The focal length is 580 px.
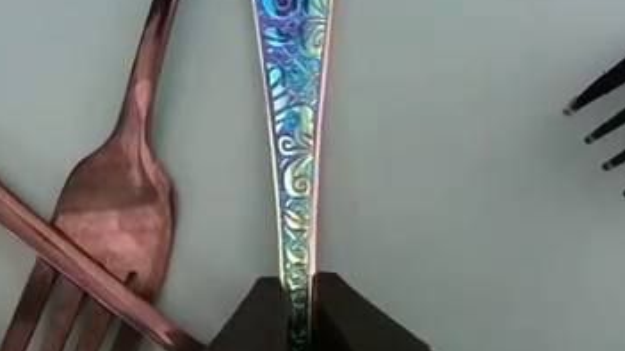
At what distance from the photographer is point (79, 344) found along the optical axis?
3.98 inches

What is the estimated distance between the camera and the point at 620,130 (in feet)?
0.384

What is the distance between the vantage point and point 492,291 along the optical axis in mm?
110

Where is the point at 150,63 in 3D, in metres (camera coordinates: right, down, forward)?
(-0.033, -0.023, 0.116)

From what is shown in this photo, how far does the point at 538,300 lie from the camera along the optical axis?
4.33 inches

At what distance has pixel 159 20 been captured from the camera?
0.118 metres

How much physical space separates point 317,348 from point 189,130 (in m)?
0.050

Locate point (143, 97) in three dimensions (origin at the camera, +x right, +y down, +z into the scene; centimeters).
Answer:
(-3.4, -1.6, 11.4)

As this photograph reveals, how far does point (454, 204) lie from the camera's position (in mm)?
113

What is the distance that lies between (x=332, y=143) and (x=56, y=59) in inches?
2.38

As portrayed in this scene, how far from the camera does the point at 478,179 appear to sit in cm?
11.4

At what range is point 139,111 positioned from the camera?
0.371 feet

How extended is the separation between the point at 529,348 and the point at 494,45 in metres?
0.058

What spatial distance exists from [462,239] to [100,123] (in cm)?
7.5

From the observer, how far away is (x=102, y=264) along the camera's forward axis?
0.105 meters

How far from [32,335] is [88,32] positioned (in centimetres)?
6.3

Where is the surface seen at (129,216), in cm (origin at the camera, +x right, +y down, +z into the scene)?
(-3.5, 0.8, 10.8)
